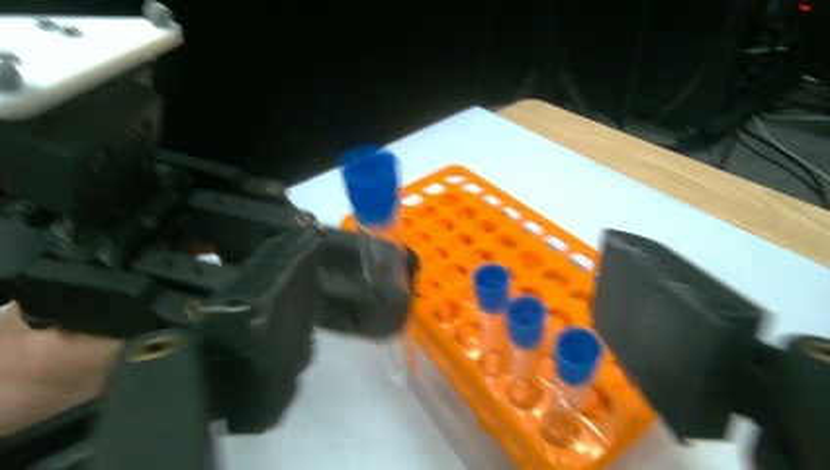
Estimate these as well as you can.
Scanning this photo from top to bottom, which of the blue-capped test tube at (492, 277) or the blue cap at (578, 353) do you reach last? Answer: the blue cap
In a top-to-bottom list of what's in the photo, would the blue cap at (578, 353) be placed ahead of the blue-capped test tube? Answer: no
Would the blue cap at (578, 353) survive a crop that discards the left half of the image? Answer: yes
